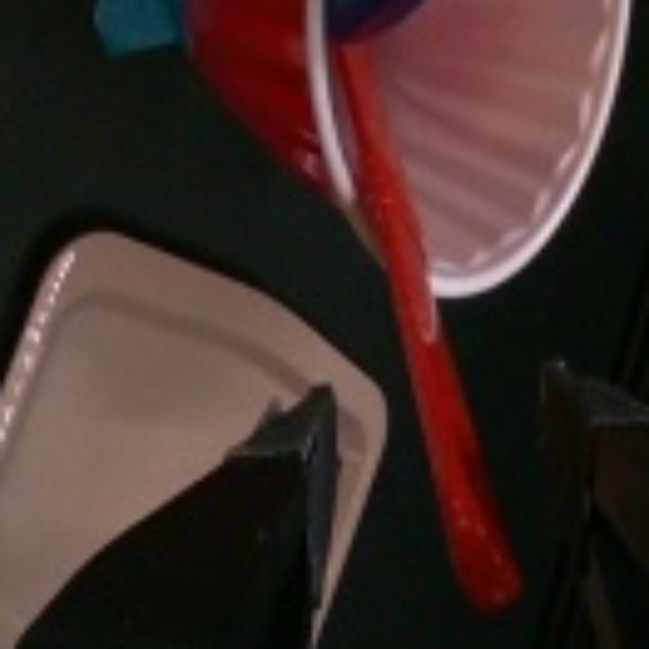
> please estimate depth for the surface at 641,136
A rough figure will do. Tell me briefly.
16 inches from the camera.
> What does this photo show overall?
A cup lies on its side with a long red utensil handle sticking out of its mouth, over a dark surface. A pale, rounded-corner tray or plate sits at the lower left. Two dark gripper fingers reach in from the bottom of the view.
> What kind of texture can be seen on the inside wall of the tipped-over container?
It has ridges or flutes running along the wall.
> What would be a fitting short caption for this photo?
A gripper approaches a red utensil handle poking out of a tipped cup.
